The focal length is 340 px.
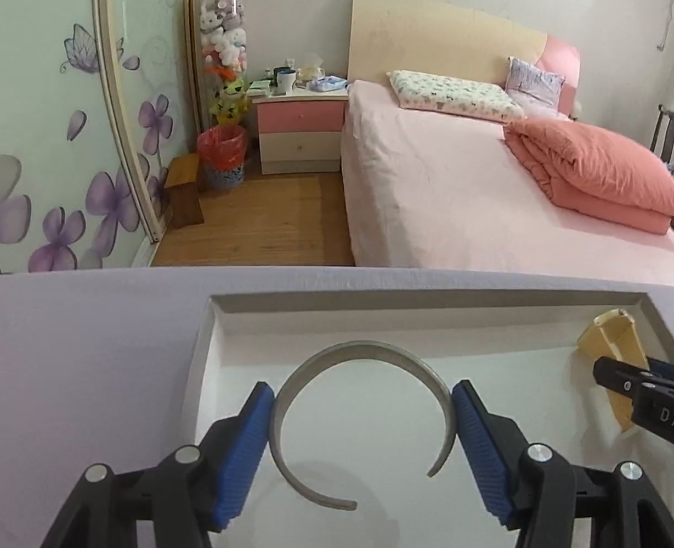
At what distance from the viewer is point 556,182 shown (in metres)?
0.930

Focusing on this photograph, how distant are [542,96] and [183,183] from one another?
1.992m

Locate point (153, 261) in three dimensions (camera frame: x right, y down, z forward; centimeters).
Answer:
(-80.2, -6.9, 132.0)

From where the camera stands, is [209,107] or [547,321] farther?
[209,107]

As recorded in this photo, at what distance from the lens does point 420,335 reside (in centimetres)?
19.4

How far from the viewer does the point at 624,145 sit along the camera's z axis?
0.852 meters

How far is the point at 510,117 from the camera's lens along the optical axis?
1379 mm

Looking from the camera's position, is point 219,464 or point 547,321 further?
point 547,321

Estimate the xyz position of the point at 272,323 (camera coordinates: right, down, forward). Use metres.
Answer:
(-0.036, 0.027, 0.187)

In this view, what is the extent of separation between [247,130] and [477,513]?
1965mm

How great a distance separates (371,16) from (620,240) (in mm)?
1590

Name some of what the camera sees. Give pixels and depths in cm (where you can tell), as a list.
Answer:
- open grey metal cuff bangle (361,356)
- lilac foam block (81,364): 17.6 cm

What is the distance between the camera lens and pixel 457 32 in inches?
57.14

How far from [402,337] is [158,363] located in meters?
0.150

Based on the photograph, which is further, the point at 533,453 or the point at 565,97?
the point at 565,97

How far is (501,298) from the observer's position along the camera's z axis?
0.631 feet

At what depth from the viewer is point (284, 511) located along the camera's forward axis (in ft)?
0.413

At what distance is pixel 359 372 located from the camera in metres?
0.180
